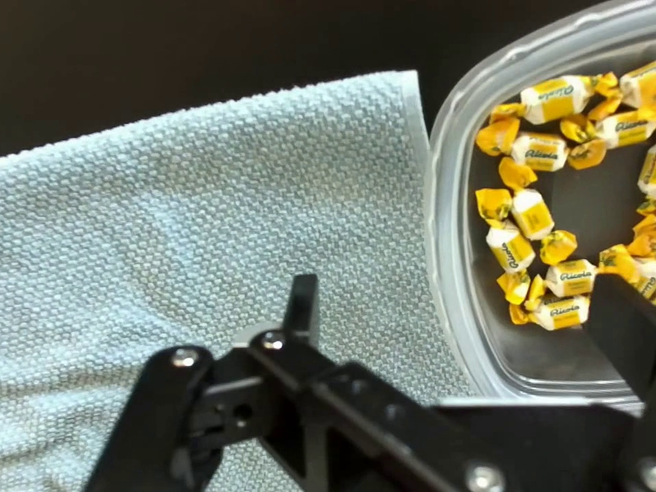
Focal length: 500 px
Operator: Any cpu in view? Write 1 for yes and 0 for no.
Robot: 0
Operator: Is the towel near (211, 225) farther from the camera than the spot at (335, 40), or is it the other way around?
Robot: That's the towel near (211, 225).
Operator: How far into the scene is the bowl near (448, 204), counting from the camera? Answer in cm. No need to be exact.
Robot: Around 23 cm.
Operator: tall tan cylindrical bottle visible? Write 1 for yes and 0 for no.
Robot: 0
